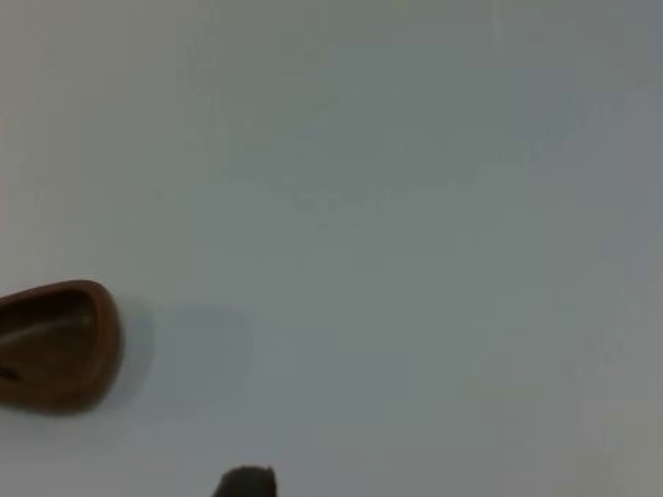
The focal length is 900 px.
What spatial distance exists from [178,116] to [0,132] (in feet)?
0.39

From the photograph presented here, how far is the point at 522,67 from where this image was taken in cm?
62.0

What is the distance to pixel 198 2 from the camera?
0.69 m

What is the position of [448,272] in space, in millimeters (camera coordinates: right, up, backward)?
(65, -13, -501)

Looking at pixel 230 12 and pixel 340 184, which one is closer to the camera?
pixel 340 184

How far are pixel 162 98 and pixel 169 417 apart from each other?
0.26 m

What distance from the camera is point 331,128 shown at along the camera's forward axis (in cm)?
58.7

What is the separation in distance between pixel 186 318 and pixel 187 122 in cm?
16.5

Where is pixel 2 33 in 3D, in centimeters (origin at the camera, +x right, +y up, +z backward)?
(-24.4, 15.9, -67.7)

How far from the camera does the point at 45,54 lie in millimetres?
657

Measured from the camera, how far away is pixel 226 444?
43.4cm

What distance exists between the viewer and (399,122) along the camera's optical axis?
23.16 inches

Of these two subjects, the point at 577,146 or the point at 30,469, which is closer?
the point at 30,469

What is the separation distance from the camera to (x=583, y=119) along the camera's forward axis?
58.1 cm

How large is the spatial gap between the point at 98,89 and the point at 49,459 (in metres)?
0.29

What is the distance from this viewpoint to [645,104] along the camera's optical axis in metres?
0.59

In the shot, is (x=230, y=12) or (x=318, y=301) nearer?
(x=318, y=301)
